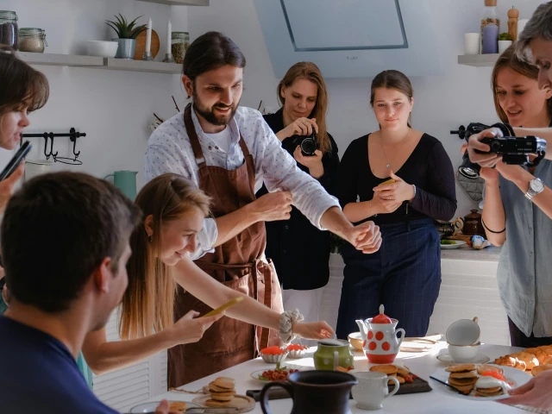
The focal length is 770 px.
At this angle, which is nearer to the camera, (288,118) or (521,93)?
(521,93)

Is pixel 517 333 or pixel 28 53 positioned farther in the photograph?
pixel 28 53

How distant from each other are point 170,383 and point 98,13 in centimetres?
240

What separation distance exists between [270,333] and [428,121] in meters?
2.19

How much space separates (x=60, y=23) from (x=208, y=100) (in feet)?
6.08

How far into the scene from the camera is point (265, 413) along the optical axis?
126cm

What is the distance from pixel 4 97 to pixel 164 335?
2.25 feet

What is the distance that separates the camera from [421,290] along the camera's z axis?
10.6 ft

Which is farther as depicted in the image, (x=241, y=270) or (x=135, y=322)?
(x=241, y=270)

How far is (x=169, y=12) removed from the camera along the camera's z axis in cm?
465

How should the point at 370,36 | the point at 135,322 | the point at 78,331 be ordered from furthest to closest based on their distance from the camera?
the point at 370,36
the point at 135,322
the point at 78,331

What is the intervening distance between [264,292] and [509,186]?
848 mm

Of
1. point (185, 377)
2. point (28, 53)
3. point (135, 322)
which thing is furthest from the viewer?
point (28, 53)

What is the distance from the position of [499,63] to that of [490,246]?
162 centimetres

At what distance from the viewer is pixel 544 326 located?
2.25 meters

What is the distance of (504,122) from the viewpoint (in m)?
2.50

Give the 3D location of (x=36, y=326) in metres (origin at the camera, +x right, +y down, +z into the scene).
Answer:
(-0.32, 0.16, 1.05)

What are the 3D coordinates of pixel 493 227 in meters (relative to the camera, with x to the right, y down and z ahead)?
(0.68, 0.06, 2.39)

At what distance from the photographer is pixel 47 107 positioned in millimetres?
3861

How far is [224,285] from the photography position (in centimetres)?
223

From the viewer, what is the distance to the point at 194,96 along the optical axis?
247 cm

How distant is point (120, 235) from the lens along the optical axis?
1088 mm

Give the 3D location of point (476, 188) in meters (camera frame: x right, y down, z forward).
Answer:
(1.07, -0.10, 4.08)
